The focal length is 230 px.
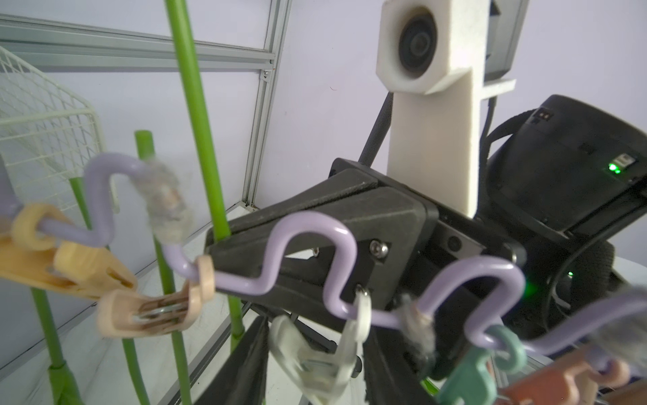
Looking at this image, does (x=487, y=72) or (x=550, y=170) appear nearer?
(x=487, y=72)

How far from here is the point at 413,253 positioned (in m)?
0.096

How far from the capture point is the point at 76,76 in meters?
0.257

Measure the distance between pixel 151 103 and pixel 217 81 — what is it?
5.36 inches

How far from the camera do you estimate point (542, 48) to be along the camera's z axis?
1.206ft

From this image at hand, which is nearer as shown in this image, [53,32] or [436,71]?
[436,71]

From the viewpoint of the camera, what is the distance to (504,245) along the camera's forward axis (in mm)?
85

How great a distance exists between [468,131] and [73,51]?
36.6 centimetres

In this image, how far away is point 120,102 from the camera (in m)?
0.311

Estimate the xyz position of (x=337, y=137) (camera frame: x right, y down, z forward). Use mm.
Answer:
(48, -143, 562)

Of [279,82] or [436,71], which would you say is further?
[279,82]

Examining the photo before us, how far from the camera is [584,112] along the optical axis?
0.369 ft

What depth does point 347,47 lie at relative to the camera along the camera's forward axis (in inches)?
18.69

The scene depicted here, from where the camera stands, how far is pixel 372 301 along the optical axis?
0.099 meters

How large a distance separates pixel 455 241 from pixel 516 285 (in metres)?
0.025

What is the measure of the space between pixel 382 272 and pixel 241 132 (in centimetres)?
57.1

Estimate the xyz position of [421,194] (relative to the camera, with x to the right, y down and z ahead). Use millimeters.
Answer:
(50, -2, 111)
